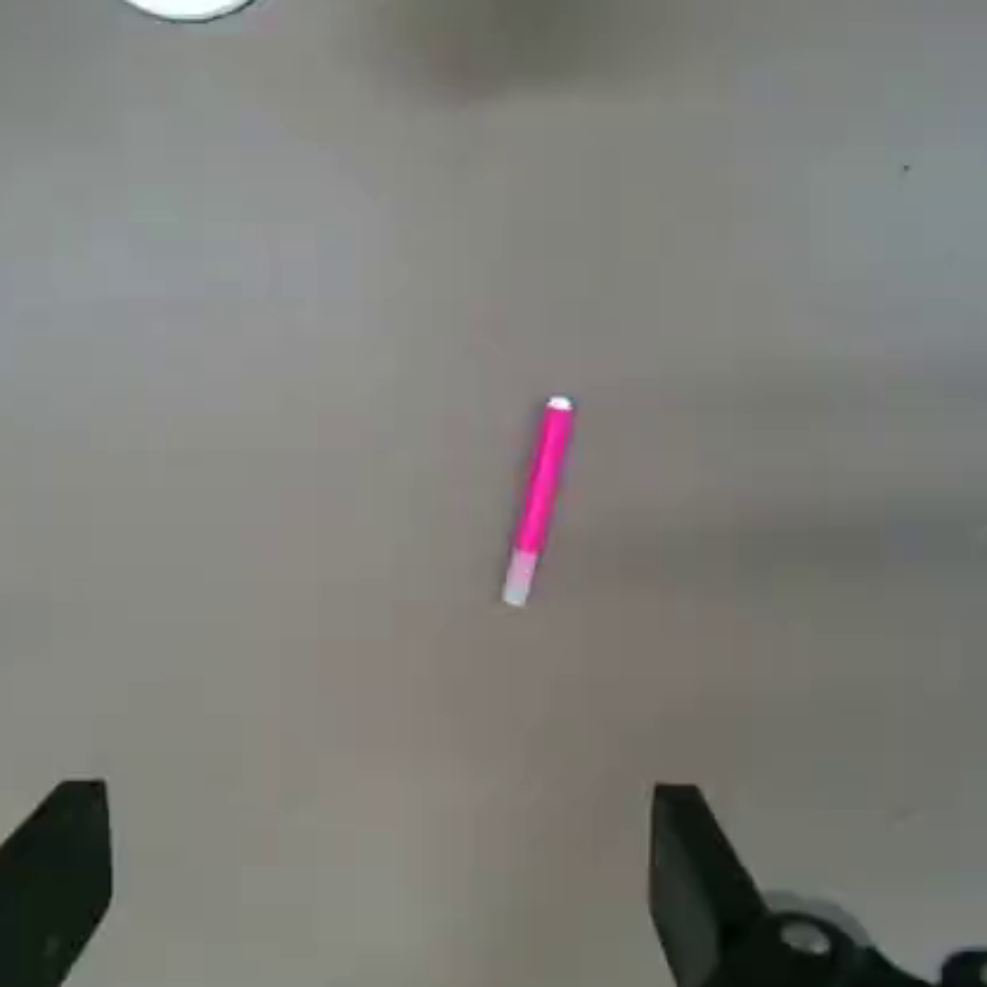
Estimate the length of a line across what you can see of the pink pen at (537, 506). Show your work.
True size: about 13.2 cm
Edge pixels: (515, 604), (562, 399)
Size in pixels = sqrt((562 - 515)^2 + (604 - 399)^2) = 210 px
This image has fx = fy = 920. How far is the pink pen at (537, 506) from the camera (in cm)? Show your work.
Distance = focal length * true size / size in pixels = 920 * 13.2 / 210 = 57.8 cm
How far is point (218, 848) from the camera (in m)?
0.63
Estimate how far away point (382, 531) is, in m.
0.58
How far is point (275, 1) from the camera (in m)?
0.53
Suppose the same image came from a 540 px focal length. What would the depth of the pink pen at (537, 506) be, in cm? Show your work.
Distance = focal length * true size / size in pixels = 540 * 13.2 / 210 = 33.9 cm
